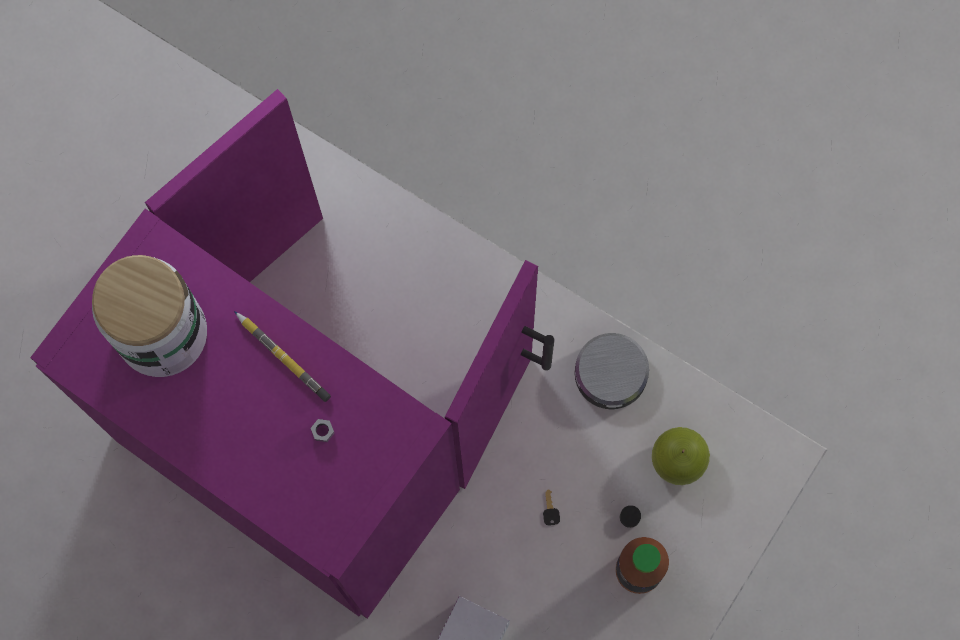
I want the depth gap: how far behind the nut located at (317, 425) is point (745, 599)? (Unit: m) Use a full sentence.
The offset in depth of point (745, 599) relative to the nut located at (317, 425) is 1.32 m.

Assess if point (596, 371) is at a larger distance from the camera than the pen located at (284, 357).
Yep.

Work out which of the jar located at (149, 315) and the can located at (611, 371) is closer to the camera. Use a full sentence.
In this photo, of the jar located at (149, 315) and the can located at (611, 371), the one closer to the camera is the jar.

